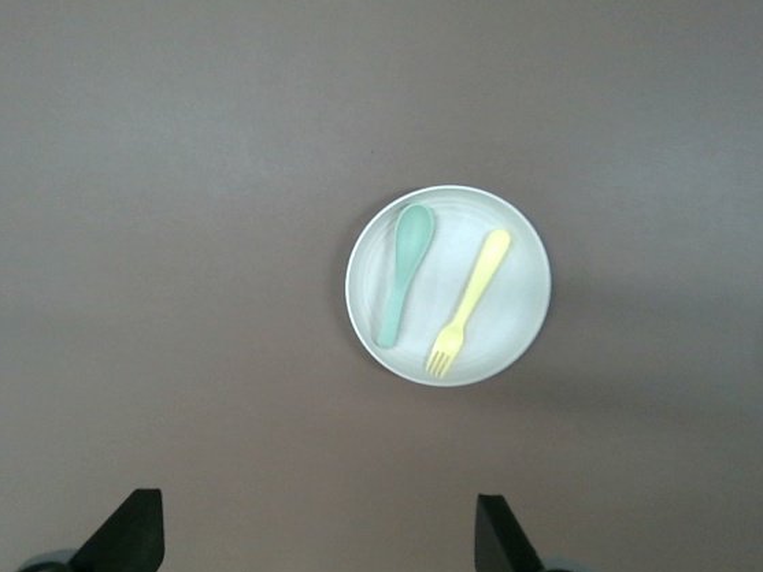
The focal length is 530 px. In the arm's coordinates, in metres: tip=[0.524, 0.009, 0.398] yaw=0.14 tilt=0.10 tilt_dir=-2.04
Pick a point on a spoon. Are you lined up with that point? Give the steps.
Spoon: at (414, 229)
Spot straight below the gripper: (366, 317)
Offset right in the image ≈ 0.049 m
Offset up in the image ≈ 0.090 m
Image right, in the arm's axes = (cos(yaw), sin(yaw)) = (cos(0.14), sin(0.14)) = (0.990, 0.140)
Image up, in the arm's axes = (-sin(yaw), cos(yaw)) = (-0.140, 0.990)
Move = offset right · image right + offset up · image up = 0.049 · (0.990, 0.140) + 0.090 · (-0.140, 0.990) = (0.036, 0.096) m
New position = tip + move = (0.524, 0.009) + (0.036, 0.096) = (0.560, 0.105) m
Length of the move = √(0.036² + 0.096²) = 0.103 m
Lined up (within 0.02 m)? 0.103 ≥ 0.02, so no
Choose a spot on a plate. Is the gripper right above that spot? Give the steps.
Plate: at (503, 327)
Spot straight below the gripper: (366, 317)
Offset right in the image ≈ 0.142 m
Offset up in the image ≈ -0.012 m
Image right, in the arm's axes = (cos(yaw), sin(yaw)) = (cos(0.14), sin(0.14)) = (0.990, 0.140)
Image up, in the arm's axes = (-sin(yaw), cos(yaw)) = (-0.140, 0.990)
Move = offset right · image right + offset up · image up = 0.142 · (0.990, 0.140) + (-0.012) · (-0.140, 0.990) = (0.142, 0.008) m
New position = tip + move = (0.524, 0.009) + (0.142, 0.008) = (0.666, 0.017) m
Length of the move = √(0.142² + 0.008²) = 0.142 m
Lined up (within 0.02 m)? 0.142 ≥ 0.02, so no
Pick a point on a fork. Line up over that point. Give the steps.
Fork: at (448, 344)
Spot straight below the gripper: (366, 317)
Offset right in the image ≈ 0.085 m
Offset up in the image ≈ -0.028 m
Image right, in the arm's axes = (cos(yaw), sin(yaw)) = (cos(0.14), sin(0.14)) = (0.990, 0.140)
Image up, in the arm's axes = (-sin(yaw), cos(yaw)) = (-0.140, 0.990)
Move = offset right · image right + offset up · image up = 0.085 · (0.990, 0.140) + (-0.028) · (-0.140, 0.990) = (0.088, -0.016) m
New position = tip + move = (0.524, 0.009) + (0.088, -0.016) = (0.612, -0.007) m
Length of the move = √(0.088² + (-0.016)²) = 0.089 m
Already lined up (within 0.02 m)? 0.089 ≥ 0.02, so no
